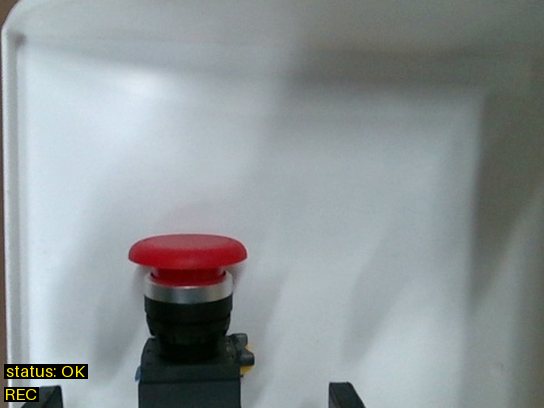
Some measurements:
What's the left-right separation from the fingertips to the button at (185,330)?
Probably 0.2 centimetres left.

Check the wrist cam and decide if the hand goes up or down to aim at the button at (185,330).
Up, in the camera frame.

